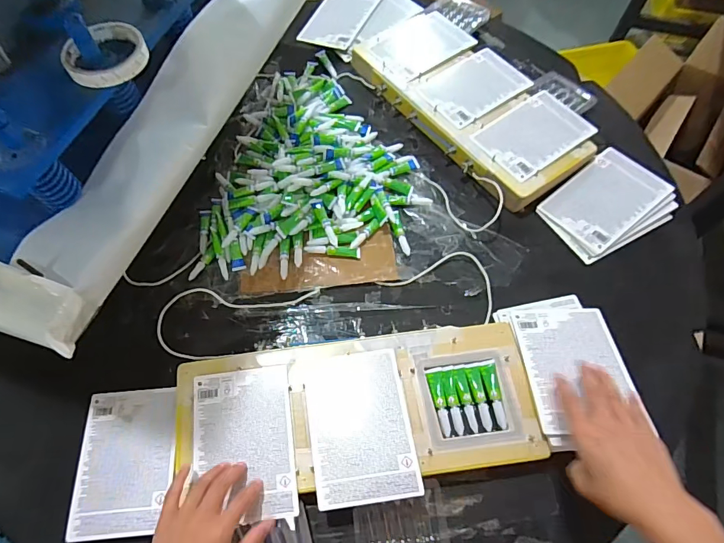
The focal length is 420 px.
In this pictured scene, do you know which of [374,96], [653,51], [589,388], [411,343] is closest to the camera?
[589,388]

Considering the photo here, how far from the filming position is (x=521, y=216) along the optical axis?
685 mm

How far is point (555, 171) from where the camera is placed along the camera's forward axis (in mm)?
685

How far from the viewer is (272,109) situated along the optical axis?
2.456 feet

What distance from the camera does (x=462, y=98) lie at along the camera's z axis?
746mm

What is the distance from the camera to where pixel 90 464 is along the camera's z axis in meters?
0.465

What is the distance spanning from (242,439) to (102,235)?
28.1cm

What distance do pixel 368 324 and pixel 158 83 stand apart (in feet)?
1.328

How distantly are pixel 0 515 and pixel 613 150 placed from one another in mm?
991

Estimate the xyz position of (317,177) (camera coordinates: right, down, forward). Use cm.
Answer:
(-7.1, -14.2, 65.7)

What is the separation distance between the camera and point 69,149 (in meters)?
0.446

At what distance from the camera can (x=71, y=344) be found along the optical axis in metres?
0.418

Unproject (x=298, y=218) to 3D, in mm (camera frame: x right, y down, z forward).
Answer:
(-97, -77, 629)

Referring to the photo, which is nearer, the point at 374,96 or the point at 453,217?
the point at 453,217

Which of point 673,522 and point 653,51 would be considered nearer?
point 673,522

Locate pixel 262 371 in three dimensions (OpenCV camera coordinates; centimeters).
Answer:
(-12.5, 12.5, 50.5)

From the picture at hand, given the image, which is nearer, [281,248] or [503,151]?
[281,248]

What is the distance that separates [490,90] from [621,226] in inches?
11.96

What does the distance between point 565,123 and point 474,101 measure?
0.148 metres

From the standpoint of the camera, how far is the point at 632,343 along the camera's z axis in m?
0.583

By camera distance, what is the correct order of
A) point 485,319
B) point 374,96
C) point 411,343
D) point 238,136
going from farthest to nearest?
point 374,96 → point 238,136 → point 485,319 → point 411,343

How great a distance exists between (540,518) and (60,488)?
1.890 feet

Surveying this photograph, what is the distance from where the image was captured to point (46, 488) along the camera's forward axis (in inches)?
18.32
